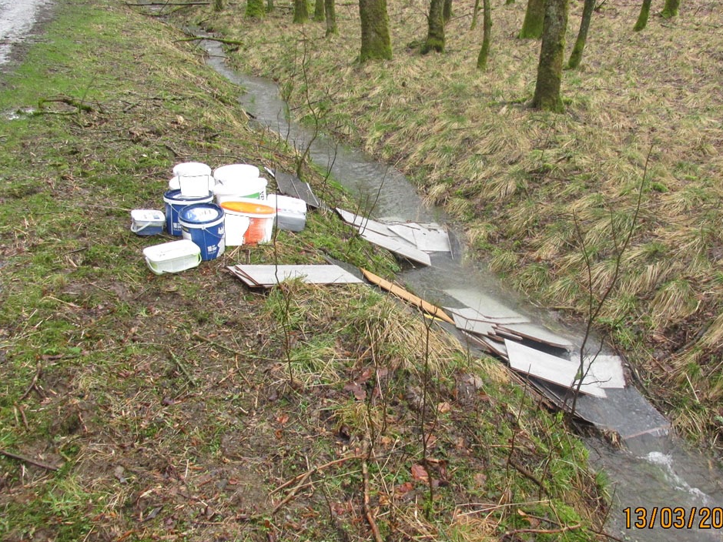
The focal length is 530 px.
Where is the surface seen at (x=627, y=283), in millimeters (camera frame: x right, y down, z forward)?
(2721, 131, 5372)

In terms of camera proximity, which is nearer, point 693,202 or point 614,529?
point 614,529

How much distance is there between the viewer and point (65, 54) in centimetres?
986

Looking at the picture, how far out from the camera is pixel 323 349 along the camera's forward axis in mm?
3600

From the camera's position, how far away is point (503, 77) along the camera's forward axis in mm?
10935

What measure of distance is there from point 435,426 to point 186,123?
19.5ft

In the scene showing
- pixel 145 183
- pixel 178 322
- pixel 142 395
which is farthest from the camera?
pixel 145 183

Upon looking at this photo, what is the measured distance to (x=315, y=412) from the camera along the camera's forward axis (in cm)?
317

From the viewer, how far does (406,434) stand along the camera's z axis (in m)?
3.10

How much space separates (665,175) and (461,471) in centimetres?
568

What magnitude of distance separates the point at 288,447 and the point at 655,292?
4104mm

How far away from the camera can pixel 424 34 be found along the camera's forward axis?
15054mm

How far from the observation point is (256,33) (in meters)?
17.0

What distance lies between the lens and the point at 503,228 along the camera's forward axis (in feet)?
23.0

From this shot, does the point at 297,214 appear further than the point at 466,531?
Yes

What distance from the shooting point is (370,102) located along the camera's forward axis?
437 inches

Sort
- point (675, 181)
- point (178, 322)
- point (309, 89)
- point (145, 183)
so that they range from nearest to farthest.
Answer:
point (178, 322), point (145, 183), point (675, 181), point (309, 89)

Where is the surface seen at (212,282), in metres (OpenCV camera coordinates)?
(-1.14, 0.09, 4.13)

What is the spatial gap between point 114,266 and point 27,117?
3.55 metres

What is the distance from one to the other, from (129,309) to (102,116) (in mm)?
4251

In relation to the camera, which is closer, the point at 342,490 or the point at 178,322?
the point at 342,490

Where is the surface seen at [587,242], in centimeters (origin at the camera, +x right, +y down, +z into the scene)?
(258, -33, 602)

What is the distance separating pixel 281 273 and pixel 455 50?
36.1ft
